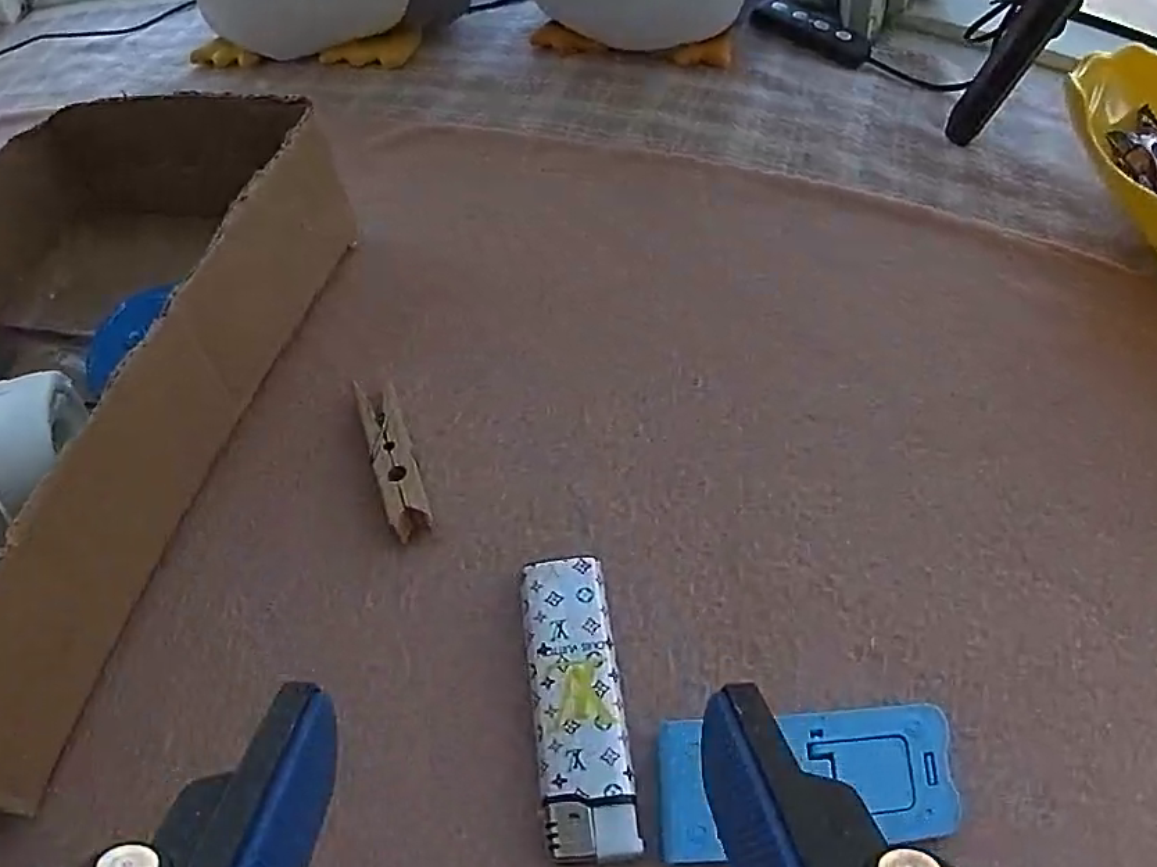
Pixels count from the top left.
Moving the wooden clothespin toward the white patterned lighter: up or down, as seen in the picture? down
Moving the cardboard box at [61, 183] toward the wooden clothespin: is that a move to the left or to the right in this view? right
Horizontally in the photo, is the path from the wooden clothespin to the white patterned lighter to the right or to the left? right
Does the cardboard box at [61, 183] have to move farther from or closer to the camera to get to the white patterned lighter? closer
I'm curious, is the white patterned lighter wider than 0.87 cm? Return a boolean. True
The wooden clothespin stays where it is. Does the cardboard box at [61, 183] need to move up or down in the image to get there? down
